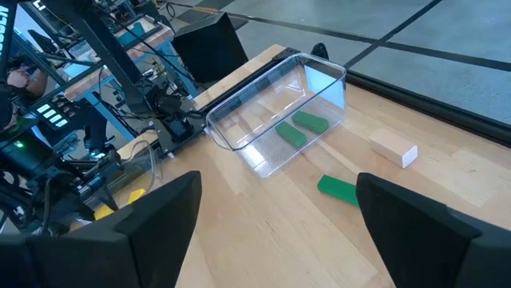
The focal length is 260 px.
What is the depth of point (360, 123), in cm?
46.6
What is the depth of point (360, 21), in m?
2.327
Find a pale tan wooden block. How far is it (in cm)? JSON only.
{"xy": [391, 145], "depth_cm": 37.9}
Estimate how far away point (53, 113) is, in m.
1.580
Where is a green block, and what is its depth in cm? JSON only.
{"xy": [293, 136], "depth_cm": 44.8}
